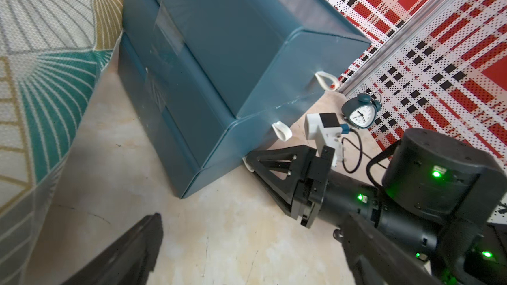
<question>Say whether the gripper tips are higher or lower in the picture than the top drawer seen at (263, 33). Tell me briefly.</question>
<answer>In the picture, the gripper tips appear lower than the top drawer seen at (263, 33).</answer>
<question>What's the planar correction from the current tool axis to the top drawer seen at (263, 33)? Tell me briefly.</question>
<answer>You'd move 7 mm right and 77 mm up.</answer>
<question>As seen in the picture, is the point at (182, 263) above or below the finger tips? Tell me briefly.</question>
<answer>In the picture, the point at (182, 263) is below the finger tips.</answer>
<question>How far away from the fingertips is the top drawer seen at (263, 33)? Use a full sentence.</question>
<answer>The distance separating the top drawer seen at (263, 33) from the fingertips is 94 mm.</answer>
